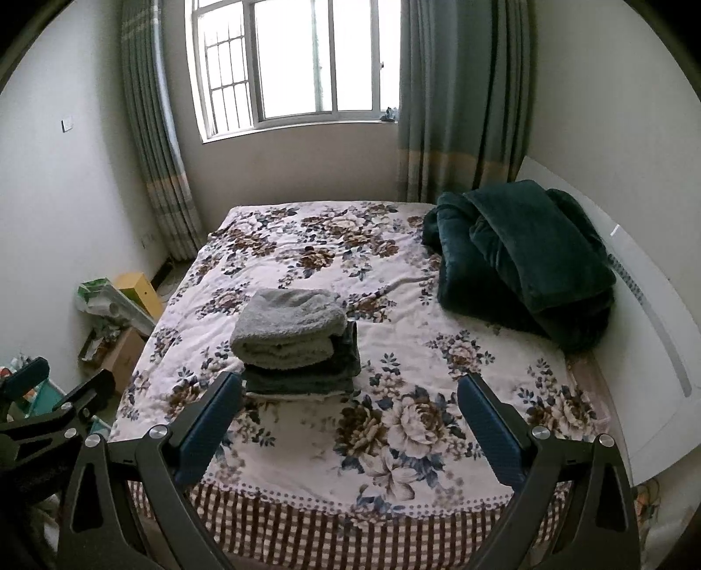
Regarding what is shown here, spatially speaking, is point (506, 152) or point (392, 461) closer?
point (392, 461)

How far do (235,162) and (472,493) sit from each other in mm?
2287

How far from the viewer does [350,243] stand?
1.348m

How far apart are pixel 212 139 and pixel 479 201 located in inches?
75.05

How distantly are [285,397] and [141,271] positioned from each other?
191.3 cm

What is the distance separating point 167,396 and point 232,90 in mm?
2118

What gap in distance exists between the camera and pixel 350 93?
149.2 cm

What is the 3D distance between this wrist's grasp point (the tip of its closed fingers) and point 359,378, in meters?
0.731

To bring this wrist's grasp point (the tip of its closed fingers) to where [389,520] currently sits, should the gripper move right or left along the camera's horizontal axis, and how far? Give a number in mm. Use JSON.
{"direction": "right", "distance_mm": 103}

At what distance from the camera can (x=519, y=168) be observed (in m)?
1.467

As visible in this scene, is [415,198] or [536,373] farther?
[415,198]

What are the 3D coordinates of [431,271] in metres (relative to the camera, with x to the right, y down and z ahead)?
(0.381, -0.123, 1.181)

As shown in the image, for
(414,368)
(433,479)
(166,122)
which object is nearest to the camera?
(433,479)

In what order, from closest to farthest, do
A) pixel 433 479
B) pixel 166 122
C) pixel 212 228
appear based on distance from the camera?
pixel 433 479 < pixel 166 122 < pixel 212 228

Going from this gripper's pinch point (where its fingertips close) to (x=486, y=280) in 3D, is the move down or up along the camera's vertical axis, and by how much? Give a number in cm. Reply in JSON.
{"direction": "up", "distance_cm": 10.3}

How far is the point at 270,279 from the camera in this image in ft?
3.843

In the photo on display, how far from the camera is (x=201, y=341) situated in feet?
3.056

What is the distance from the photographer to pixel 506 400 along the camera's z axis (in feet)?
2.380

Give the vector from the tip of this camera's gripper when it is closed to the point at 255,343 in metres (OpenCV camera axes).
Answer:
(-0.237, 0.077, 0.522)

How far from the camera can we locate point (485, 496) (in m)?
0.509

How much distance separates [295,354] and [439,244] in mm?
929

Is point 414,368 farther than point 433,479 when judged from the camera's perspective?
Yes

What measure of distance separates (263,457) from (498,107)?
7.098ft

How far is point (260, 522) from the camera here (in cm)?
48.6

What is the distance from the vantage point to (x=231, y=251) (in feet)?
4.462

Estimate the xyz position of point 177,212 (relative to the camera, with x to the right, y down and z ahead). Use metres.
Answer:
(-1.409, -0.710, 1.823)

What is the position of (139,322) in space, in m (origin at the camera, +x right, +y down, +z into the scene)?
(-1.422, 0.159, 1.427)
